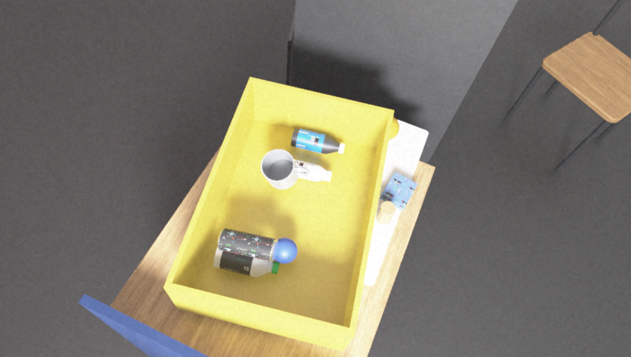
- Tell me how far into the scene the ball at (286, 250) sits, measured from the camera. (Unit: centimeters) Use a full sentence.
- Seen from the camera, the ball at (286, 250) lies at a depth of 108 centimetres.
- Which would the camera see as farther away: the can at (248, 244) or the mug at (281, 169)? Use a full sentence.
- Given the can at (248, 244) and the mug at (281, 169), the farther one from the lens is the mug.
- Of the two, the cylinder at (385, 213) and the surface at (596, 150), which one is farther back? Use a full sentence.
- In this photo, of the cylinder at (385, 213) and the surface at (596, 150), the more distant one is the surface at (596, 150).
